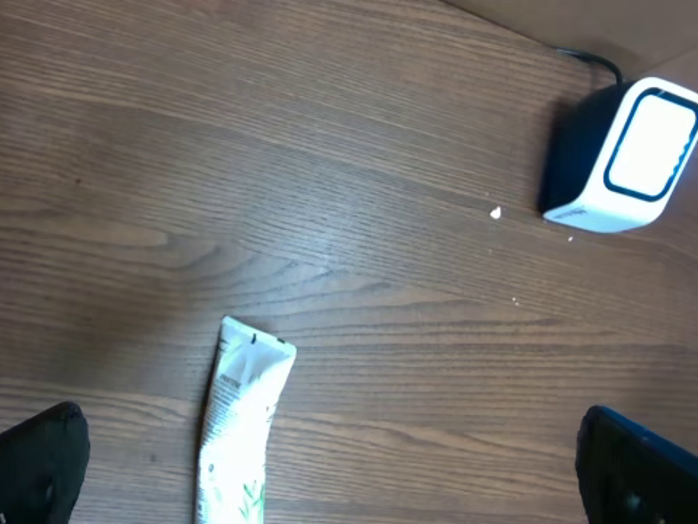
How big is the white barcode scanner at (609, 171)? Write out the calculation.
Actual span: about 13.6 cm
Edge pixels: (582, 228), (654, 77)
Span in pixels = sqrt((654 - 582)^2 + (228 - 77)^2) = 167 px
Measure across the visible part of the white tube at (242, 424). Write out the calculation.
Actual span: about 4.7 cm
Edge pixels: (205, 418), (270, 430)
Span in pixels = sqrt((270 - 205)^2 + (430 - 418)^2) = 66 px
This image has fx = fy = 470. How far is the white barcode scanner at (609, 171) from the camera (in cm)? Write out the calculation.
Depth = focal length * actual span / span in pixels = 470 * 13.6 / 167 = 38.3 cm
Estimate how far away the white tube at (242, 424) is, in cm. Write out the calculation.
Depth = focal length * actual span / span in pixels = 470 * 4.7 / 66 = 33.5 cm
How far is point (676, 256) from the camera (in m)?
0.504
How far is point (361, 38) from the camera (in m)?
0.398
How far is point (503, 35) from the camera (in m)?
0.437
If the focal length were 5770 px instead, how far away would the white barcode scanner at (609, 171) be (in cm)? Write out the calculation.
Depth = focal length * actual span / span in pixels = 5770 * 13.6 / 167 = 469.9 cm
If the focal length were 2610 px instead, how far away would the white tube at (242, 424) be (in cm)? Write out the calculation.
Depth = focal length * actual span / span in pixels = 2610 * 4.7 / 66 = 185.9 cm
